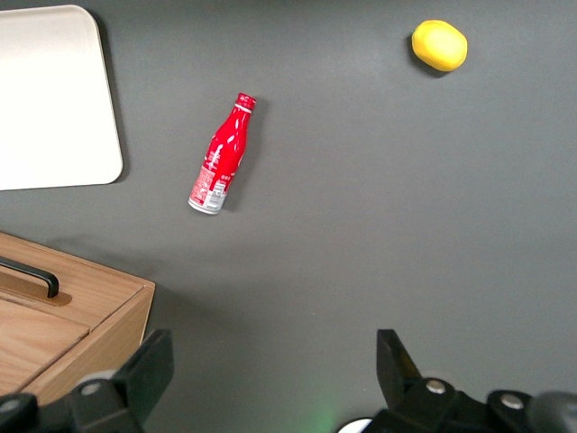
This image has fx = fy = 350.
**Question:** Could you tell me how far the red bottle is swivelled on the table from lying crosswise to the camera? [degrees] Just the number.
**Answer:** 65

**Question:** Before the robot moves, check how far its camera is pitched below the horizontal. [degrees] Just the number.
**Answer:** 76

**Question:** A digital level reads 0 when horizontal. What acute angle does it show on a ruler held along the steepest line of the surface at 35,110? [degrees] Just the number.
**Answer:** 1

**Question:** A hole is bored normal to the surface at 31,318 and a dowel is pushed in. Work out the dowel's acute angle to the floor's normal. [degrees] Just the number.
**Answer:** 88

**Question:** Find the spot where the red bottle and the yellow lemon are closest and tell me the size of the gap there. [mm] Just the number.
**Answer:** 231

